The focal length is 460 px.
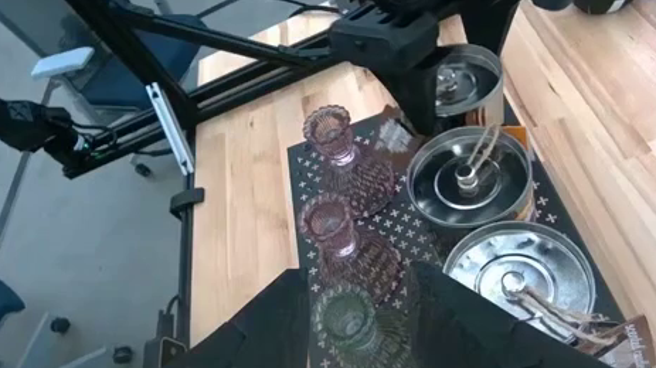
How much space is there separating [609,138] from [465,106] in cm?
29.2

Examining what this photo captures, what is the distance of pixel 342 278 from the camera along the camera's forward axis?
374 mm

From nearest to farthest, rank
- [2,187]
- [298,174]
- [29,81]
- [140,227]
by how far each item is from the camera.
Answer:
[298,174] → [140,227] → [2,187] → [29,81]

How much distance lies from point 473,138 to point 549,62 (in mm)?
375

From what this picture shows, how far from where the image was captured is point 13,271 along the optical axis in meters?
2.13

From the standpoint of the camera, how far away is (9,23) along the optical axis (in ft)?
5.82

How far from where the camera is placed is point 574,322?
0.732 ft

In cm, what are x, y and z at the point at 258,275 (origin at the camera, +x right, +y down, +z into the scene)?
(-8.9, 11.8, 58.2)

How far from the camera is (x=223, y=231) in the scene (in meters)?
0.65

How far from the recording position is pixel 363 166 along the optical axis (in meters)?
0.43

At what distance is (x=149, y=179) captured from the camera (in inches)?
84.16

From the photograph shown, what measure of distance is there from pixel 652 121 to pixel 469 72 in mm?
305

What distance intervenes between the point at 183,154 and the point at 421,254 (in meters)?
0.49

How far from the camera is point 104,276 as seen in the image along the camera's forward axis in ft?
6.16

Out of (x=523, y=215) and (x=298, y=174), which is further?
(x=298, y=174)

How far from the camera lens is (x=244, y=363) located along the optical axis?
0.06 meters

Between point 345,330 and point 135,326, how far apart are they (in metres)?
1.64

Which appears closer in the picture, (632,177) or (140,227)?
(632,177)

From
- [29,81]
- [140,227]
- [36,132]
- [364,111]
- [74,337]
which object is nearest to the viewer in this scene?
[364,111]

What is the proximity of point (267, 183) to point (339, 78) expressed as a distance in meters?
0.21

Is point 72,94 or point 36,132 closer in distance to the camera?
point 36,132

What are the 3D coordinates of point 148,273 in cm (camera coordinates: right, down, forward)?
(-71.8, 36.0, 179.3)

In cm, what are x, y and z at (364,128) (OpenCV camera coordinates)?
(3.7, -5.6, 46.7)
